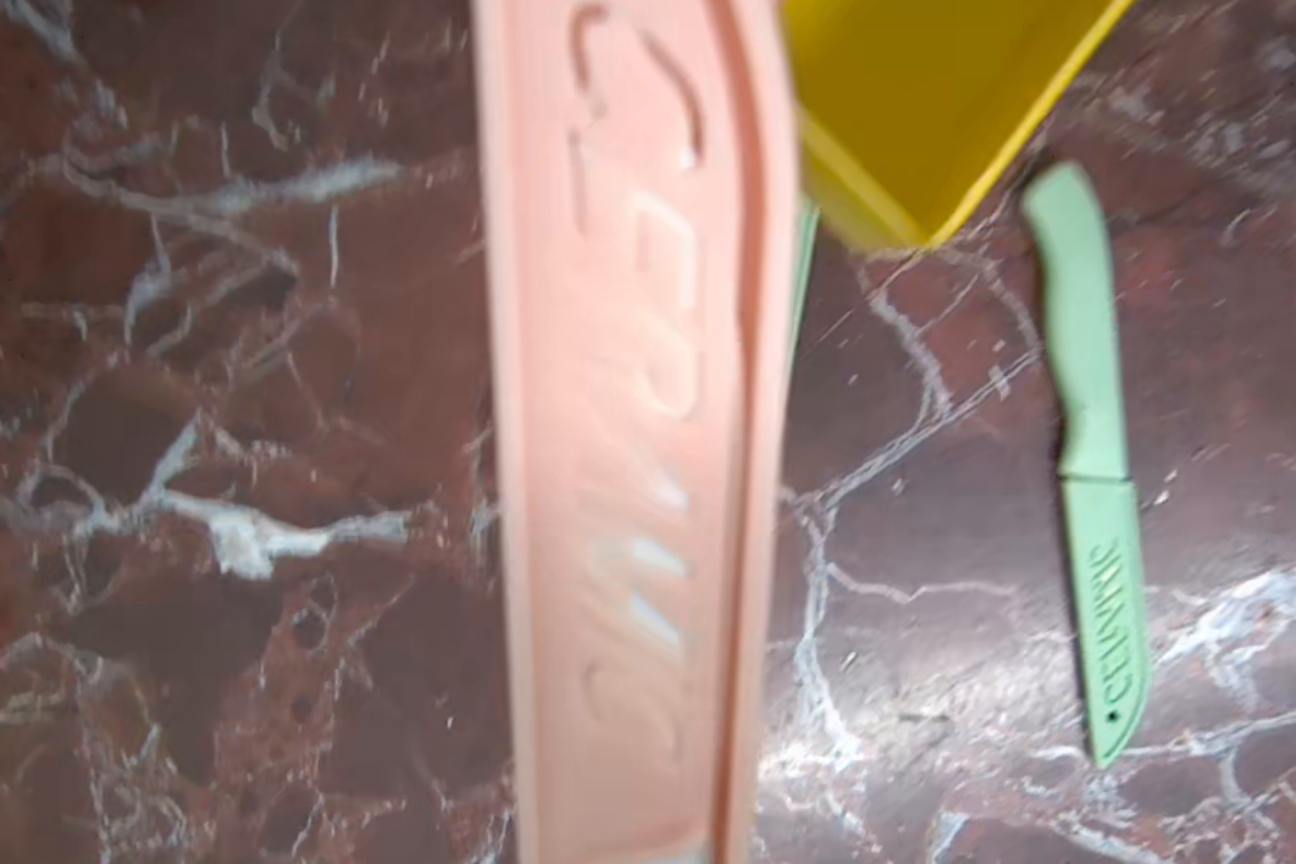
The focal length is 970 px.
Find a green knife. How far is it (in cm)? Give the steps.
Position in the image: (1059, 199)
Edge pixels: (1058, 167), (1130, 738)
Size in pixels = √((1130 − 1058)² + (738 − 167)²) = 576 px
Actual size ≈ 16.4 cm
Depth = focal length × actual size / size in pixels = 970 × 16.4 / 576 = 27.6 cm
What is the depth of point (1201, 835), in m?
0.31
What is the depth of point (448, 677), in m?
0.32
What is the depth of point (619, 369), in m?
0.07
